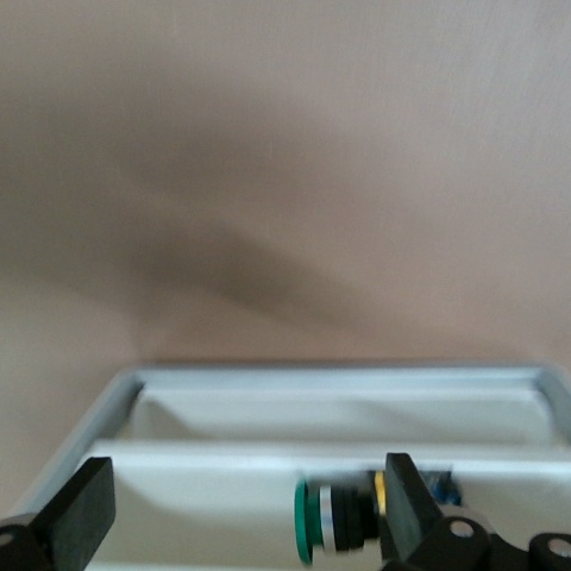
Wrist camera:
- Gripper pointing at the green-capped switch at (331, 518) with under 0.03 m of offset from its axis?
- no
- The white tray at (255, 457) closer than 0.08 m to the fingertips?
- yes
- Along the tool's pointing axis, how far past the tip is the green-capped switch at (331, 518)?
- Around 0.034 m forward.
